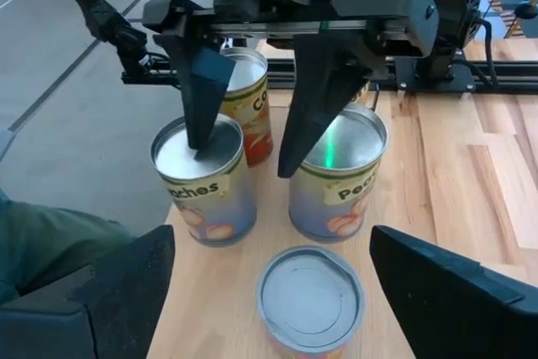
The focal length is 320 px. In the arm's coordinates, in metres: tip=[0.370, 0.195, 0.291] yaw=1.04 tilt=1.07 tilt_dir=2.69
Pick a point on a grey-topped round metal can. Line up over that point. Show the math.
Grey-topped round metal can: at (205, 178)
Going straight down, the gripper lands at: (289, 327)
Error right in the picture ≈ -0.050 m
Error up in the picture ≈ 0.089 m
Picture right, in the arm's axes = (cos(yaw), sin(yaw)) = (cos(1.04), sin(1.04)) = (0.506, 0.862)
Picture up, in the arm's axes = (-sin(yaw), cos(yaw)) = (-0.862, 0.506)
Move = error right × picture right + error up × picture up = -0.050 × (0.506, 0.862) + 0.089 × (-0.862, 0.506) = (-0.102, 0.002) m
Target = tip + move = (0.370, 0.195) + (-0.102, 0.002) = (0.268, 0.197) m
Length of the move = √((-0.102)² + 0.002²) = 0.102 m
Lined up to begin with (within 0.02 m)? 0.102 ≥ 0.02, so no
